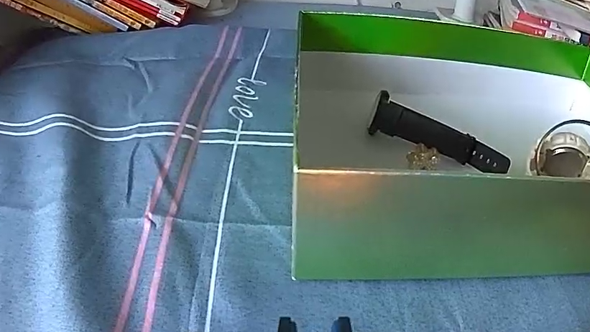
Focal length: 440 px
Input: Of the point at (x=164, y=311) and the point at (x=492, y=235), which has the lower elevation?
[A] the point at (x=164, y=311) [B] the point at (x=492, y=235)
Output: [A] the point at (x=164, y=311)
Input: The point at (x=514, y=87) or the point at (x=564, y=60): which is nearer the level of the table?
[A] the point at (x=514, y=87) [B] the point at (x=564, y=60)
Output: [A] the point at (x=514, y=87)
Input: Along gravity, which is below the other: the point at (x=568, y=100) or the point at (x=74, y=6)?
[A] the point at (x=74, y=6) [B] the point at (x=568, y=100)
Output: [B] the point at (x=568, y=100)
